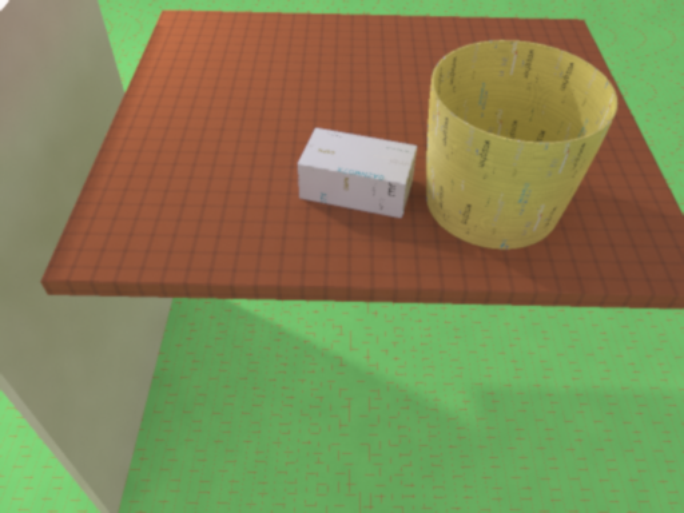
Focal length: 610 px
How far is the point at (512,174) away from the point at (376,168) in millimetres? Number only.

186

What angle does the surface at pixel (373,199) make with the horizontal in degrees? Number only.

90

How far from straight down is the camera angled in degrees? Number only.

42

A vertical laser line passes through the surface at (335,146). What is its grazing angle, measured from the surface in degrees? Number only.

90

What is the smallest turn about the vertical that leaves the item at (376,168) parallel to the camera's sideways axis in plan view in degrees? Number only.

15

